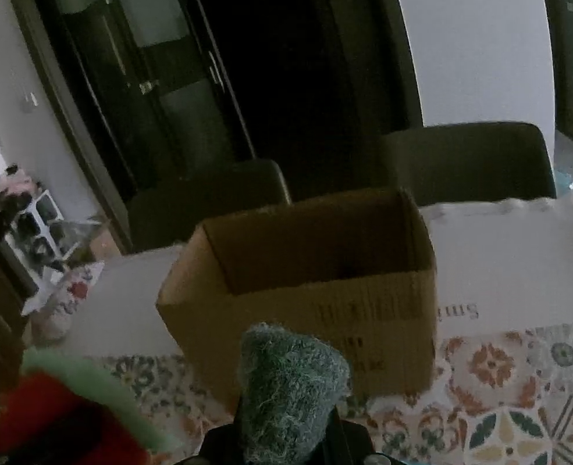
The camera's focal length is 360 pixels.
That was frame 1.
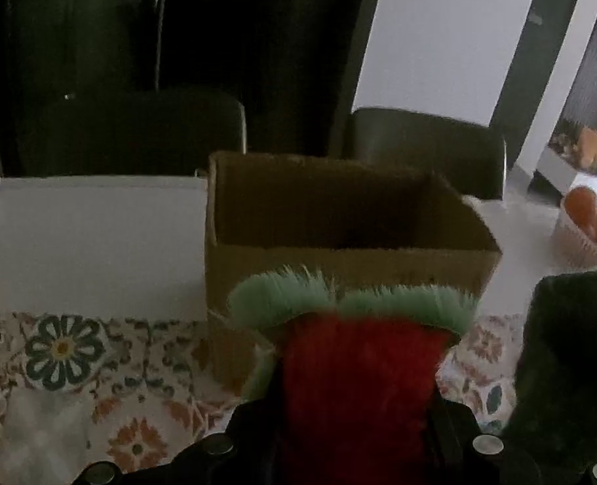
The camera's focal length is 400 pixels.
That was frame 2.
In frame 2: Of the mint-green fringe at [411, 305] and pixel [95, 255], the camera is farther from pixel [95, 255].
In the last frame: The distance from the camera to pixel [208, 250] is 26.2 centimetres.
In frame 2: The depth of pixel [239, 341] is 31.2 centimetres.
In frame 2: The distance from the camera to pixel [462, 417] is 8.2 centimetres.
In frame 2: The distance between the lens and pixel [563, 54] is 219.2 centimetres.
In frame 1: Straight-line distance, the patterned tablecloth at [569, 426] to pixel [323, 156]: 148.6 centimetres.
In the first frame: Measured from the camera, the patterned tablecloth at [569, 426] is 22.1 centimetres away.
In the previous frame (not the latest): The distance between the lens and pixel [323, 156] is 161.1 centimetres.
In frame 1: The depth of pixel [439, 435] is 26.6 centimetres.
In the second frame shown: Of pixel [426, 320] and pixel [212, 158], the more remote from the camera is pixel [212, 158].
